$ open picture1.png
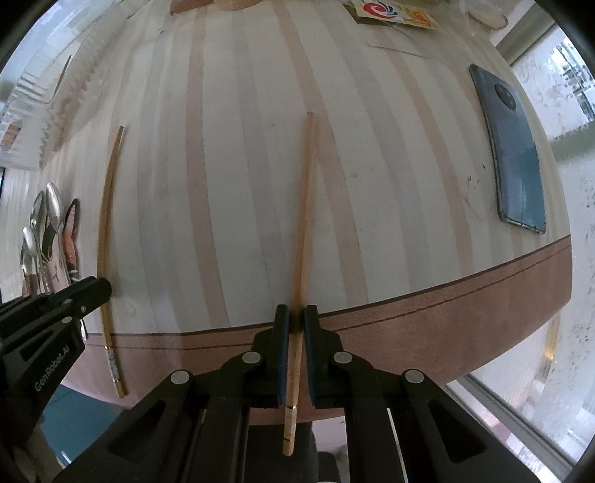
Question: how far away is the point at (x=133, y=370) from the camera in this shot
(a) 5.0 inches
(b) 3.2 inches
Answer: a

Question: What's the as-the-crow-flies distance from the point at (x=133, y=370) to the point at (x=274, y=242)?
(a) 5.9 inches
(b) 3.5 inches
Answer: a

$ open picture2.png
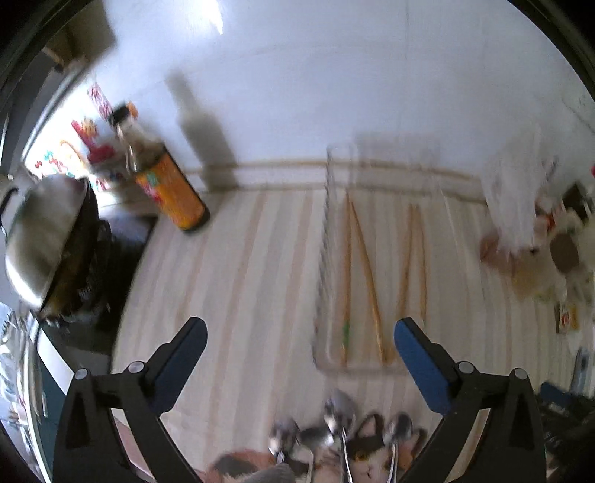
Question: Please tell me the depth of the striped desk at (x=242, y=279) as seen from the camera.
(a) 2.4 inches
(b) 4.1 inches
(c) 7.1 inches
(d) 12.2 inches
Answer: d

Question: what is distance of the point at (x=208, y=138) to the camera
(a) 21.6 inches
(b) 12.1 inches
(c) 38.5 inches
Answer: b

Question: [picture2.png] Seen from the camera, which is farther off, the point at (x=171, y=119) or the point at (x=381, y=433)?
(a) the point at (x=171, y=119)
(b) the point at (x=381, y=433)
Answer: a

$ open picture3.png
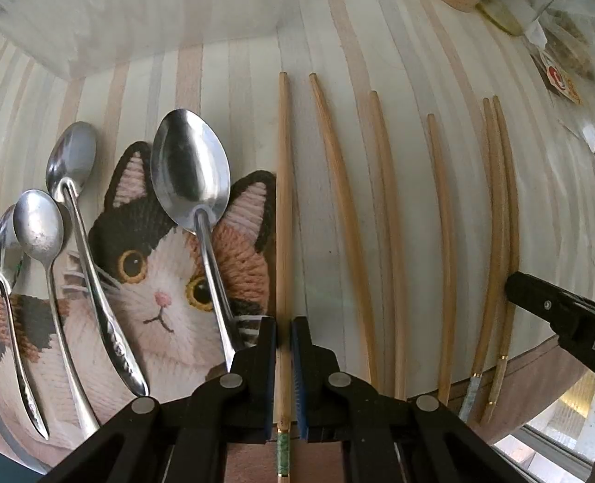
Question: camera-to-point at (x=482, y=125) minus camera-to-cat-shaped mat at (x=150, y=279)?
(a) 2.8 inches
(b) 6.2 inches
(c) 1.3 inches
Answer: c

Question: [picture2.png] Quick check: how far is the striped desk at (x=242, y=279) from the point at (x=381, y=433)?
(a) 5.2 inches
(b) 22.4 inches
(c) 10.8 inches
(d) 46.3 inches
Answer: c

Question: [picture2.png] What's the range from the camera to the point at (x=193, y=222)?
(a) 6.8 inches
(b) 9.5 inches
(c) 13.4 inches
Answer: c

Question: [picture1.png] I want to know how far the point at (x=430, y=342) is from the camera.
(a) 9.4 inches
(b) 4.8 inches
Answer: b

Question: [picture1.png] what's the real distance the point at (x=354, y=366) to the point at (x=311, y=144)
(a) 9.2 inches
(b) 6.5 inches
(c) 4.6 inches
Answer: c

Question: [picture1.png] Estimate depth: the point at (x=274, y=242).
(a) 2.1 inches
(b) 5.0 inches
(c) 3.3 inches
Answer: b

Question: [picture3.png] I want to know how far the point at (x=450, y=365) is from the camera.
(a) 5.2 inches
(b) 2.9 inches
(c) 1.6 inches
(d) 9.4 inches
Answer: a

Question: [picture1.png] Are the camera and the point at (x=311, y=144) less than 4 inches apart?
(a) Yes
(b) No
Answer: b

